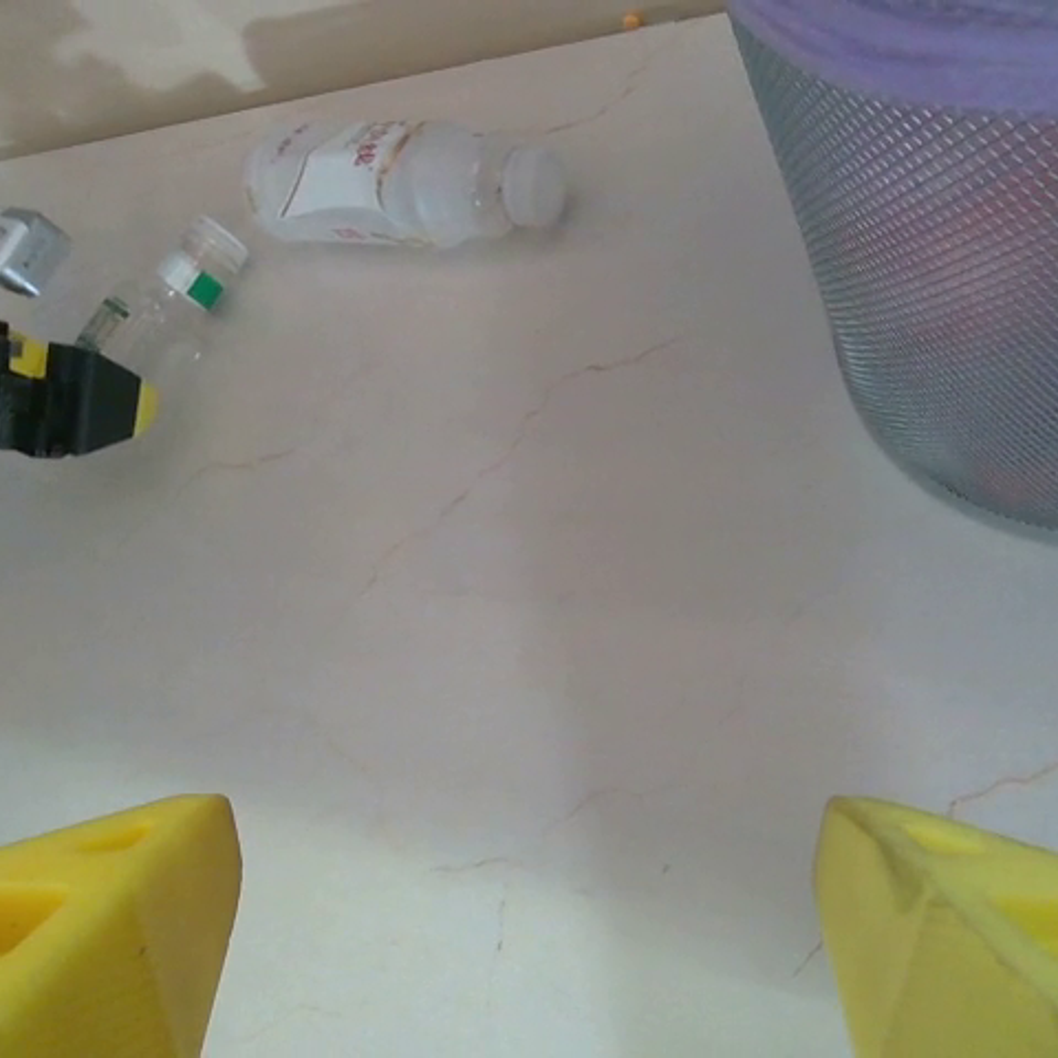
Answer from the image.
When packing a bag, which of the white cap @ (532, 177) or the bottle @ (439, 186) is the bulkier item to fit in?
Options: the white cap | the bottle
the bottle

Which would be less likely to stick out past the edges of a small coaster if placed on it, the bottle @ (439, 186) or the white cap @ (532, 177)?
Options: the bottle | the white cap
the white cap

